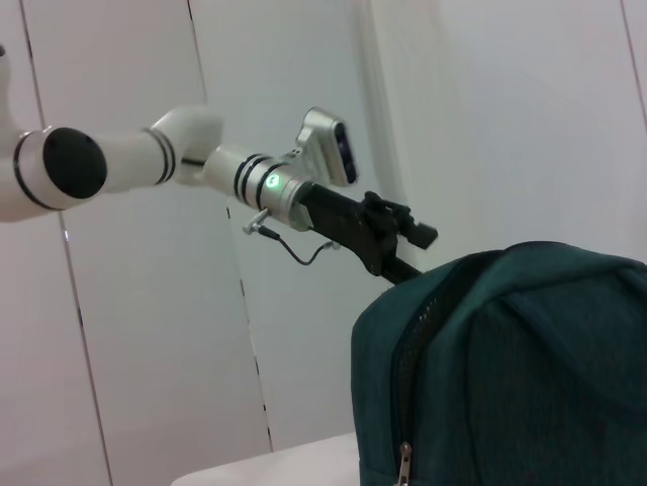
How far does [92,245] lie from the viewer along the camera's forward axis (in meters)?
1.45

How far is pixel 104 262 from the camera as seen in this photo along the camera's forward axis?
145.2 cm

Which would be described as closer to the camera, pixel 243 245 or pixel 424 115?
pixel 424 115

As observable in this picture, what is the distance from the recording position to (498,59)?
0.90m

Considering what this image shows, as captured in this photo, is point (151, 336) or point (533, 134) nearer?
point (533, 134)

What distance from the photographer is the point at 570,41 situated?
2.458 feet

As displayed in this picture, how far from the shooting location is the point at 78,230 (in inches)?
56.76

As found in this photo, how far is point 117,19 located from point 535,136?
104.1 centimetres

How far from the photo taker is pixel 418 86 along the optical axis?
1180 millimetres

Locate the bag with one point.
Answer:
(506, 363)

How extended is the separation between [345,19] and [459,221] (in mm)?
617

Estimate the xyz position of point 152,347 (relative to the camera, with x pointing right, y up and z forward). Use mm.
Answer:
(-427, -246, 1472)

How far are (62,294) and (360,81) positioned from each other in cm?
85.4

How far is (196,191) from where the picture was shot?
4.847 ft

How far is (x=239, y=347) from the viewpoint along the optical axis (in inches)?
59.14

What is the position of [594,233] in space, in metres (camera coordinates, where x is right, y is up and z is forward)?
(0.331, 0.014, 0.772)

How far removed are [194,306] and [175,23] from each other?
67.0 centimetres

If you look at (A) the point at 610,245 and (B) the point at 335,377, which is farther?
(B) the point at 335,377
